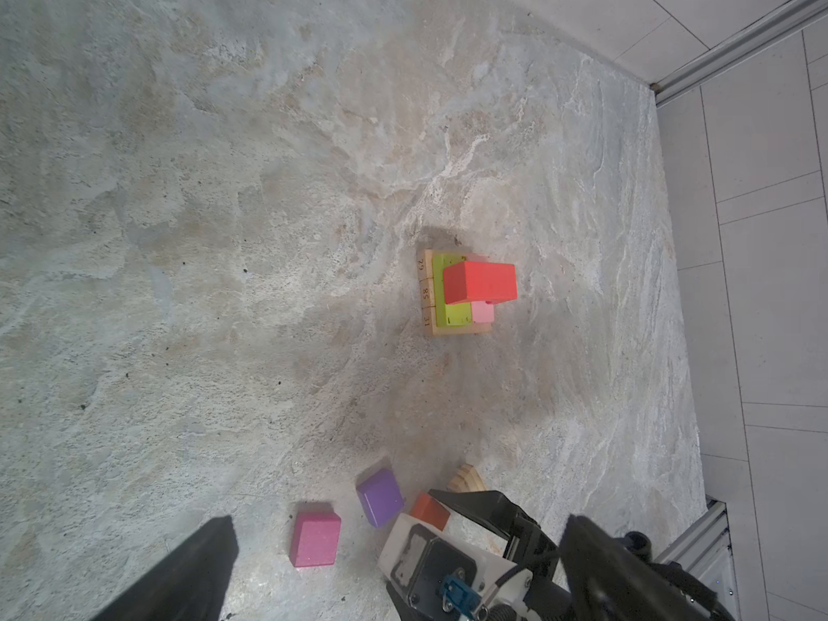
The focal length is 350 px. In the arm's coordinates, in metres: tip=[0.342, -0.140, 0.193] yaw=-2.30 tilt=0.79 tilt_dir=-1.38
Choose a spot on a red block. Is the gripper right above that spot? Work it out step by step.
Red block: pixel (479, 282)
Spot straight below the gripper: (259, 445)
Gap right in the image ≈ 0.158 m
Gap up in the image ≈ 0.119 m
Image right, in the arm's axes = (cos(yaw), sin(yaw)) = (cos(-2.30), sin(-2.30)) = (-0.666, -0.746)
Image up, in the arm's axes = (-sin(yaw), cos(yaw)) = (0.746, -0.666)
Move = gap right · image right + gap up · image up = 0.158 · (-0.666, -0.746) + 0.119 · (0.746, -0.666) = (-0.016, -0.197) m
Target = tip + move = (0.342, -0.140) + (-0.016, -0.197) = (0.326, -0.337) m
Length of the move = √((-0.016)² + (-0.197)²) = 0.198 m
Lined up (within 0.02 m)? 0.198 ≥ 0.02, so no
